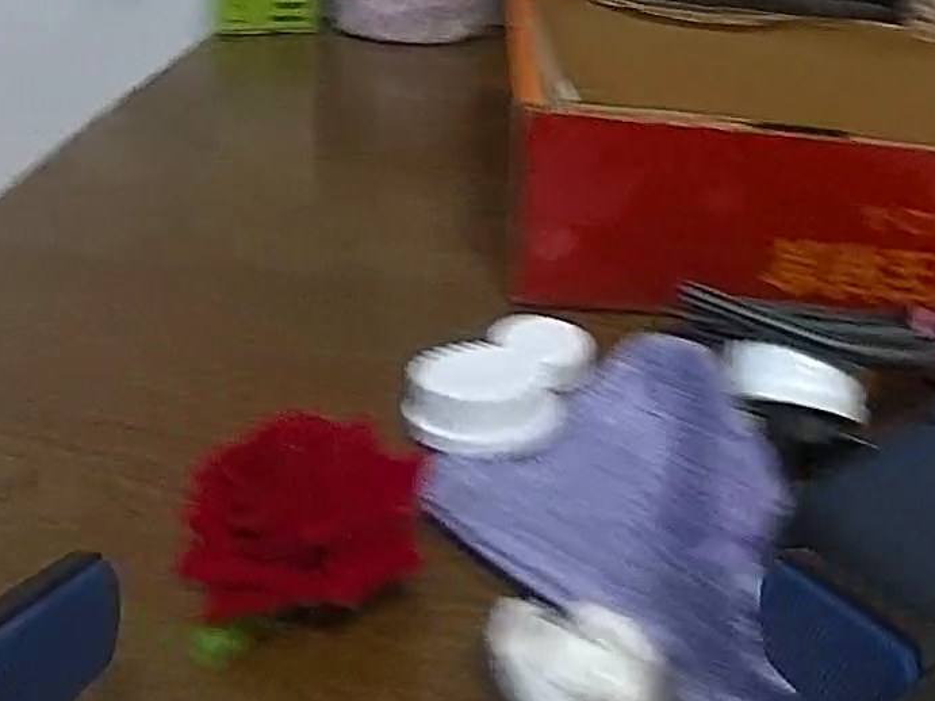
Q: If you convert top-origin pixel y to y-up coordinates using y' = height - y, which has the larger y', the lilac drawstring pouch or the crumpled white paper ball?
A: The lilac drawstring pouch
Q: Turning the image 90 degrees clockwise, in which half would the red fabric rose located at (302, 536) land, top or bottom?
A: Top
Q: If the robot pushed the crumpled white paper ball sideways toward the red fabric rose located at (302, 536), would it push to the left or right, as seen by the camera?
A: Left
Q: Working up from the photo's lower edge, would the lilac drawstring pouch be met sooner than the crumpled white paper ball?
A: No
